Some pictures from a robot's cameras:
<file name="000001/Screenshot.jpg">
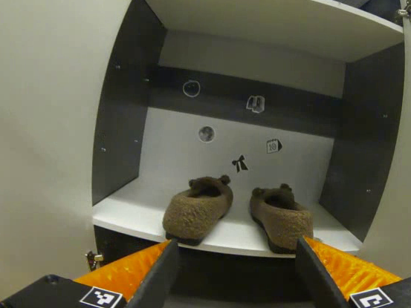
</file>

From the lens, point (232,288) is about 50.0 centimetres away.
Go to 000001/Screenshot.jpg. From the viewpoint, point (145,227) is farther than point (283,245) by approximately 6.8 centimetres.
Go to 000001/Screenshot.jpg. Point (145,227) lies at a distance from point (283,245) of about 23.4 centimetres.
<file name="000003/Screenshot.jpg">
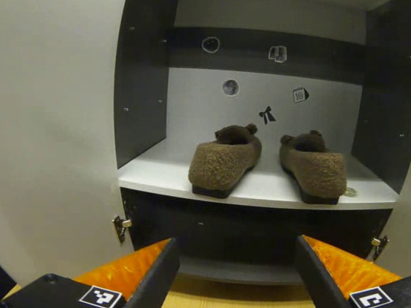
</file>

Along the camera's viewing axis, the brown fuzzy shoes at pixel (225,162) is 34.7 centimetres out.
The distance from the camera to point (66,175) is 27.5 centimetres.
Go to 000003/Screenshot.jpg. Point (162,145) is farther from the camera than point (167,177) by 16.4 centimetres.
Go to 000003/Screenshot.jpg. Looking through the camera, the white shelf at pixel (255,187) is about 39.6 centimetres away.
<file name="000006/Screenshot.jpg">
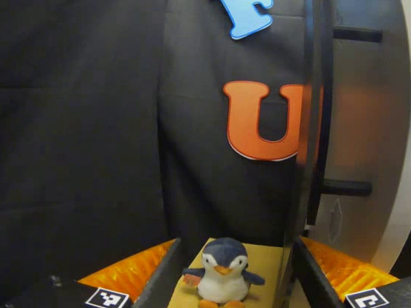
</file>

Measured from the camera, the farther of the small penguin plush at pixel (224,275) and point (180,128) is point (180,128).
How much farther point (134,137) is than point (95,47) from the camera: 13.8 centimetres.
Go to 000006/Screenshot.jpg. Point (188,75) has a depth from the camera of 74.9 centimetres.
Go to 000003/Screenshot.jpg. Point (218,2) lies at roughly 49.3 centimetres from the camera.
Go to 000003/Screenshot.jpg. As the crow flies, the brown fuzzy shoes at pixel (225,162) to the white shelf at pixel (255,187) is 8.9 centimetres.
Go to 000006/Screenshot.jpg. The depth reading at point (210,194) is 82.7 centimetres.
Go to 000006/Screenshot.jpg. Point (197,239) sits 88.8 centimetres from the camera.
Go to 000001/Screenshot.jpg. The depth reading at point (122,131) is 47.9 centimetres.
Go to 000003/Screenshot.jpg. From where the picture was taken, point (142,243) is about 51.9 centimetres away.
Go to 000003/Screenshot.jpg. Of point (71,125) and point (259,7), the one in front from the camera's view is point (71,125).
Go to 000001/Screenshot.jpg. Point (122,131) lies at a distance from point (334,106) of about 53.9 centimetres.
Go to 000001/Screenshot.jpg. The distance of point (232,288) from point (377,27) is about 72.4 centimetres.
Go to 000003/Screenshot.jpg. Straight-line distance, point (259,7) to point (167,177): 50.9 centimetres.
